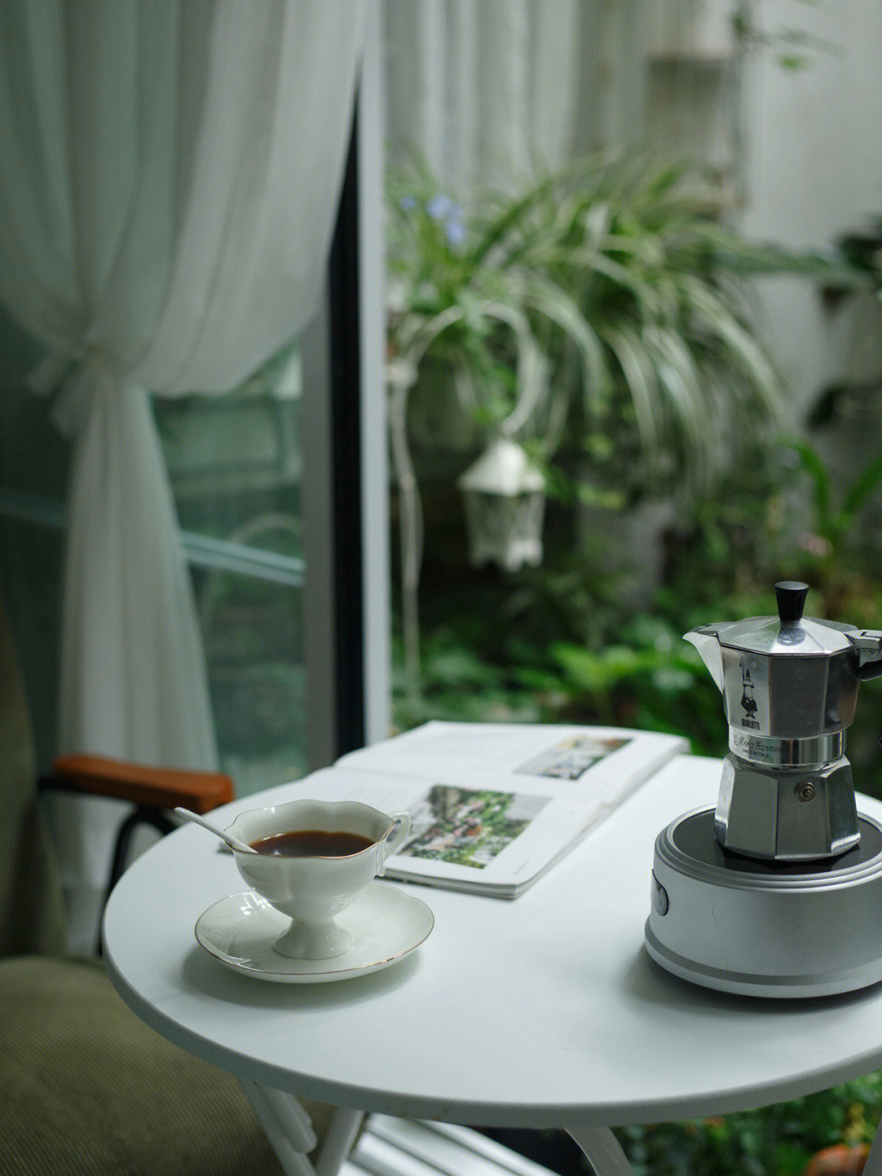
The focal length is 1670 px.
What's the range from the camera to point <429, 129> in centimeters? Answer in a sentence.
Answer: The distance between the camera and point <429, 129> comes out to 243 cm.
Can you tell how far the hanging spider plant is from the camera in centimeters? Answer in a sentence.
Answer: The depth at the hanging spider plant is 235 cm.
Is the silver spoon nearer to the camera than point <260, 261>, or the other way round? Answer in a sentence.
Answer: When point <260, 261> and the silver spoon are compared by distance to the camera, the closer is the silver spoon.
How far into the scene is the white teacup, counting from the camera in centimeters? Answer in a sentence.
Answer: Seen from the camera, the white teacup lies at a depth of 97 cm.
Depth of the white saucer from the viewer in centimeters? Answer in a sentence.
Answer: The white saucer has a depth from the camera of 105 cm.
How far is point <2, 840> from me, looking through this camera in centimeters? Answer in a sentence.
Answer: The distance between the lens and point <2, 840> is 157 cm.
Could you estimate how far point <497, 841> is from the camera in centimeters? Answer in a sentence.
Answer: Point <497, 841> appears at a camera distance of 117 cm.
